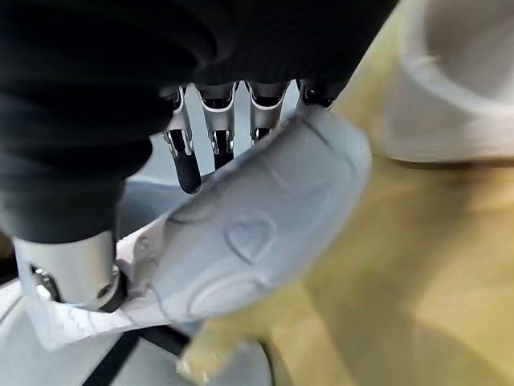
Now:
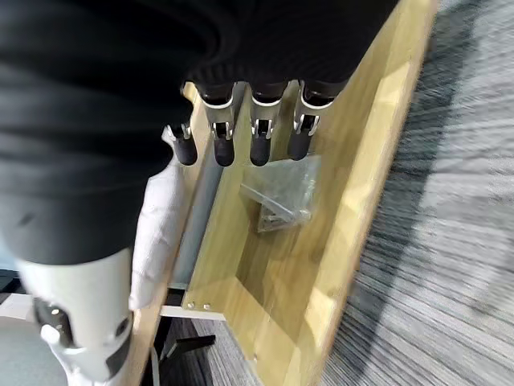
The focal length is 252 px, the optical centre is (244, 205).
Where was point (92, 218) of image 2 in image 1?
on the gripper
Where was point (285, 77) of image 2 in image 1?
on the gripper
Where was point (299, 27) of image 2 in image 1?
on the gripper
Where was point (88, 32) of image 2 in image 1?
on the gripper
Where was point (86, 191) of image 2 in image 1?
on the gripper
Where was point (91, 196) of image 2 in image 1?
on the gripper
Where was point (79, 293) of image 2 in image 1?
on the gripper
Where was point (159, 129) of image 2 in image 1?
on the gripper
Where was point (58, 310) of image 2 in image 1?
on the gripper
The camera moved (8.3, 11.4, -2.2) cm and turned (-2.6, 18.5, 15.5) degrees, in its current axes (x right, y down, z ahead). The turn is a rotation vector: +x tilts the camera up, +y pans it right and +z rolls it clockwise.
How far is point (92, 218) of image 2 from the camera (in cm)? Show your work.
In image 1: it moves with the camera, so can't triangulate
Estimated depth ≈ 6.2 cm
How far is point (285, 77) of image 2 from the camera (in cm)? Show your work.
In image 1: it moves with the camera, so can't triangulate
Estimated depth ≈ 7.0 cm
